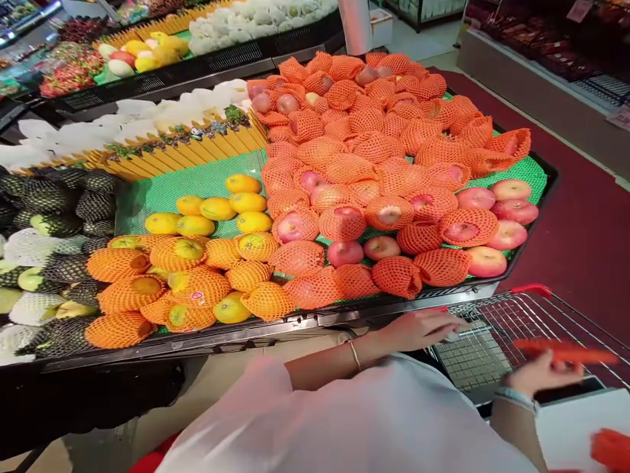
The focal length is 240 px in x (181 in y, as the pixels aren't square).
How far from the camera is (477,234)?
16.05 inches

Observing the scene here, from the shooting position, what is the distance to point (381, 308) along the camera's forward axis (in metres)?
0.671

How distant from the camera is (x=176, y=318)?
1.686ft

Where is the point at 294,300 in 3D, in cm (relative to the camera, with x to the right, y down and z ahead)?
(-3.9, 16.8, 48.0)

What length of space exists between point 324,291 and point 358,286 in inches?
2.69

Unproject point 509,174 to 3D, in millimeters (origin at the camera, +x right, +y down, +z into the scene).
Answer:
(506, -212, 585)

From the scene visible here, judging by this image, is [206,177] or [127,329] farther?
[206,177]

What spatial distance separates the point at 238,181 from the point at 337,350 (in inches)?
21.24

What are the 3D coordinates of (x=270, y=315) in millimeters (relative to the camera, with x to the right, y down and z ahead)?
(-87, 210, 487)

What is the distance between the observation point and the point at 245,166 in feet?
2.542

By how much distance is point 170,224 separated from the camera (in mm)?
633

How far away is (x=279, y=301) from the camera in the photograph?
1.579 ft

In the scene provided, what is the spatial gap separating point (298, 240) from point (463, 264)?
0.328 metres

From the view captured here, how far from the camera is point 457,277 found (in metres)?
0.421

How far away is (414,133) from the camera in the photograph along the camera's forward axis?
23.69 inches

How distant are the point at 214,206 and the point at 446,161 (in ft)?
1.871

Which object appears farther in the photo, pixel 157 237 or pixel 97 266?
pixel 157 237

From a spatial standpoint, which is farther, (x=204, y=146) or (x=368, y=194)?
(x=204, y=146)

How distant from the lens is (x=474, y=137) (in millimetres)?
595

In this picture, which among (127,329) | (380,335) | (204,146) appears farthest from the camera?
(204,146)

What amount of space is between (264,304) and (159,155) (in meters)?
0.666

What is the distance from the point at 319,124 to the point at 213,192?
0.420 meters

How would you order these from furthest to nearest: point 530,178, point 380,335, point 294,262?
1. point 530,178
2. point 294,262
3. point 380,335
